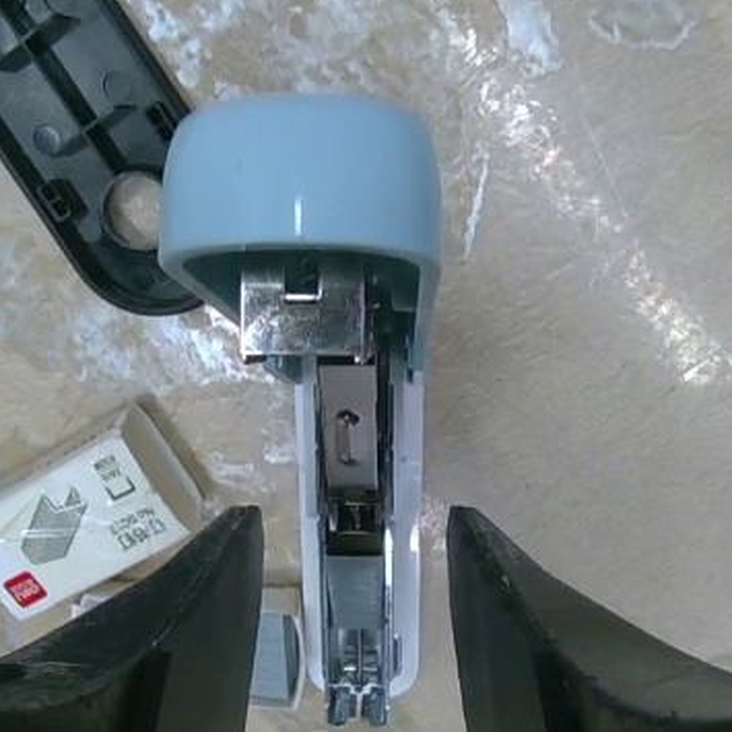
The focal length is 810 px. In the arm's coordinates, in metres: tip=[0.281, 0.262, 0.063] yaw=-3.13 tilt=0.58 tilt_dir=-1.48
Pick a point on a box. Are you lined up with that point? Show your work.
Box: at (108, 502)
Going straight down, the gripper lands at: (358, 488)
Gap right in the image ≈ -0.059 m
Gap up in the image ≈ -0.011 m
Image right, in the arm's axes = (cos(yaw), sin(yaw)) = (cos(-3.13), sin(-3.13)) = (-1.000, -0.012)
Image up, in the arm's axes = (-sin(yaw), cos(yaw)) = (0.012, -1.000)
Move = gap right × image right + gap up × image up = -0.059 × (-1.000, -0.012) + (-0.011) × (0.012, -1.000) = (0.059, 0.012) m
New position = tip + move = (0.281, 0.262) + (0.059, 0.012) = (0.340, 0.274) m
Distance to move = √(0.059² + 0.012²) = 0.060 m
Lined up (within 0.02 m)? 0.060 ≥ 0.02, so no
